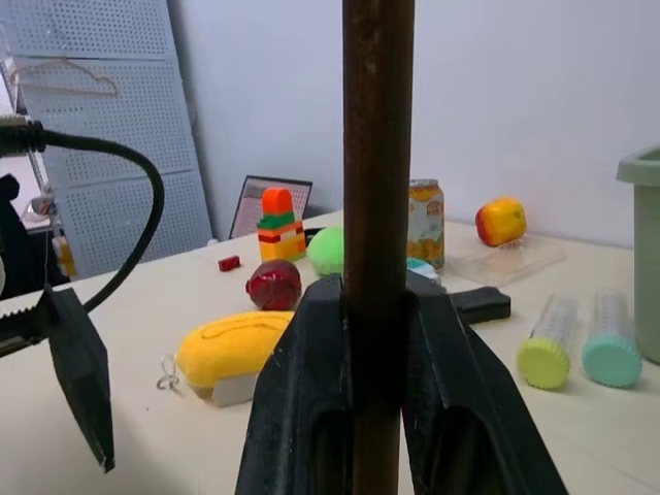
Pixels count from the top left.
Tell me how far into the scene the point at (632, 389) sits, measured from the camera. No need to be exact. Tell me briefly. Looks like 29 centimetres.
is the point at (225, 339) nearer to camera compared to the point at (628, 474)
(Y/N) N
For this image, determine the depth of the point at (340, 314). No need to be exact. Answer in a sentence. It's 8 centimetres away.
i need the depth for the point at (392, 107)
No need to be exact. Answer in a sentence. The camera is 7 centimetres from the point at (392, 107).
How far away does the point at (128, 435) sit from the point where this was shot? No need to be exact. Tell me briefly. Estimated at 29 centimetres.
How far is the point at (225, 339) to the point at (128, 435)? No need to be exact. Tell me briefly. Somewhere around 9 centimetres.
